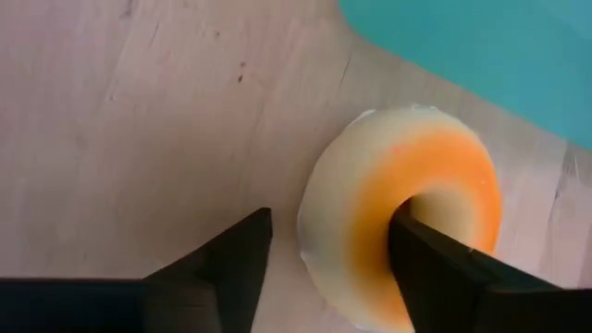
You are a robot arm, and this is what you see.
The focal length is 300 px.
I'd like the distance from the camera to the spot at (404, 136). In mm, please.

99 mm.

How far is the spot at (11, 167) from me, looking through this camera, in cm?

8.0 cm.

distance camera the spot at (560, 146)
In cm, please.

18.3 cm.

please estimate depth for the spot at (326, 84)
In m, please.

0.116 m.

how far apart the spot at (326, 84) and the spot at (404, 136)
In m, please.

0.037 m.

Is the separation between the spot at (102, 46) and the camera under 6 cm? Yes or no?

No.

